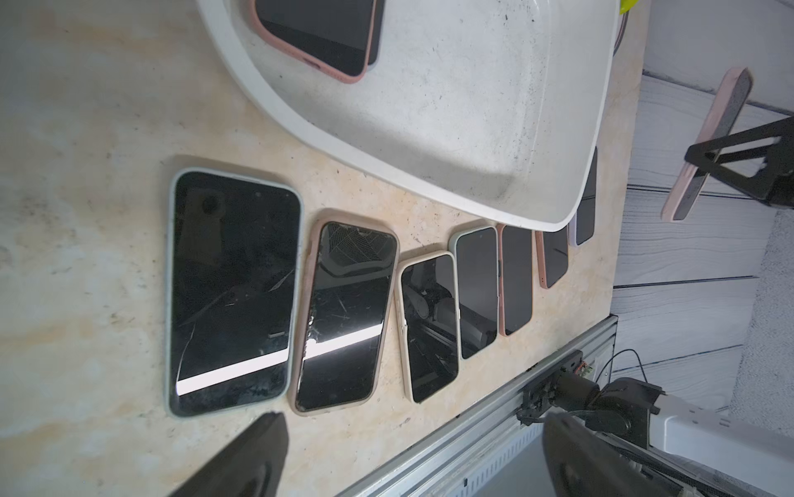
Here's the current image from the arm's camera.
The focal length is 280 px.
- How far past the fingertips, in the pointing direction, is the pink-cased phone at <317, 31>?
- 16.3 centimetres
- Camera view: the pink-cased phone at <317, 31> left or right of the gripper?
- left
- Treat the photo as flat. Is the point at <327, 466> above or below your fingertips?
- below
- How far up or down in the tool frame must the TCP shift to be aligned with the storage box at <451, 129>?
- 7.3 centimetres up
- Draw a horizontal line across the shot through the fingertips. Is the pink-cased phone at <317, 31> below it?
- no
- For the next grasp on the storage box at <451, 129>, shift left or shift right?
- right
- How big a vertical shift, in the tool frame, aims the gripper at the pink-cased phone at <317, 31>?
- 13.2 centimetres up
